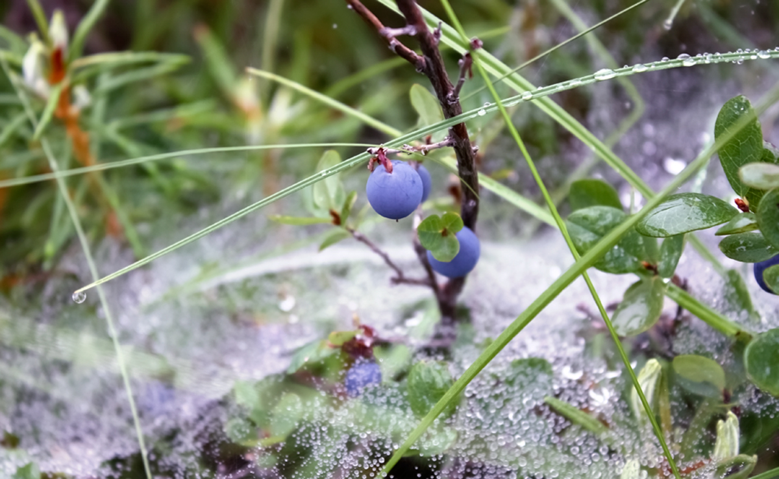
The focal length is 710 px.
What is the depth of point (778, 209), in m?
0.09
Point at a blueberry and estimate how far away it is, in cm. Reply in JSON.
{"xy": [394, 190], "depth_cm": 9.5}
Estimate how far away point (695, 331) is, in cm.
12.3
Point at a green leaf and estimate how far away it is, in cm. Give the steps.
Position in the image: (740, 145)
Edge pixels: (735, 97), (750, 207)
Size in pixels = √((750 − 735)² + (207 − 97)²) = 111 px
True size ≈ 1.5 cm
Distance = focal length × true size / size in pixels = 710 × 1.5 / 111 = 9.6 cm
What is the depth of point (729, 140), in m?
0.10
